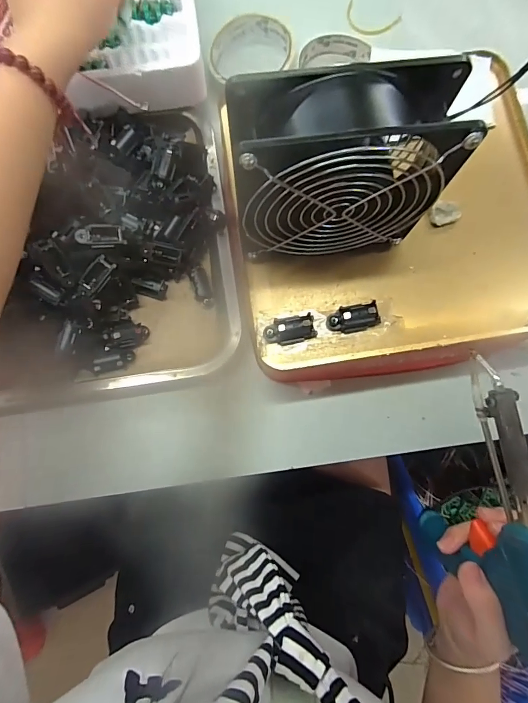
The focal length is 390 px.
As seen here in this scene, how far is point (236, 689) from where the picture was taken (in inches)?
9.14

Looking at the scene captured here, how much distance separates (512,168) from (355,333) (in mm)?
184

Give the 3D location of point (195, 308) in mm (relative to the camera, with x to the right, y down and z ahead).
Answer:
(-63, -39, 356)

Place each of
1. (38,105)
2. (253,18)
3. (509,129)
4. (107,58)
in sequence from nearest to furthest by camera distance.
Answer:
(38,105) < (509,129) < (107,58) < (253,18)

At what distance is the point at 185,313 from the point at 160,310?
23mm

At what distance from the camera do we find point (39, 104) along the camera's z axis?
0.803 ft

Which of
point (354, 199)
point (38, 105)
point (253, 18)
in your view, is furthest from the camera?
point (253, 18)

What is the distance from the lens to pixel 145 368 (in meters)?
0.340

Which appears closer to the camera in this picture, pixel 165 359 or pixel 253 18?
pixel 165 359

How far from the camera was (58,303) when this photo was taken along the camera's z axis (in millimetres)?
301

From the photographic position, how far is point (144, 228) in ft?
1.086

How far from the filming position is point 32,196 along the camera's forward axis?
10.29 inches

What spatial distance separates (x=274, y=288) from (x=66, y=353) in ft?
0.576

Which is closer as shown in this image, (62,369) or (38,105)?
(38,105)

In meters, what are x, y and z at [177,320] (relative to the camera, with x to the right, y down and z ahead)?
(-0.078, -0.028, 0.352)

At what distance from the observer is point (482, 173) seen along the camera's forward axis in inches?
12.28

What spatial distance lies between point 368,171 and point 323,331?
109mm

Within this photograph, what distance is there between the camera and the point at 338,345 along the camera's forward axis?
27.9cm

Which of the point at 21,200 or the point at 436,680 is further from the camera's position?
the point at 436,680

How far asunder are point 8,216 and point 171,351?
15.7cm

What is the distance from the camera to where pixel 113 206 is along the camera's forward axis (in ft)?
1.050

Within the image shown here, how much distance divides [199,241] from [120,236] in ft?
0.214

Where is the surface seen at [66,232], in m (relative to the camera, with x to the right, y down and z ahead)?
(-0.154, -0.093, 0.304)
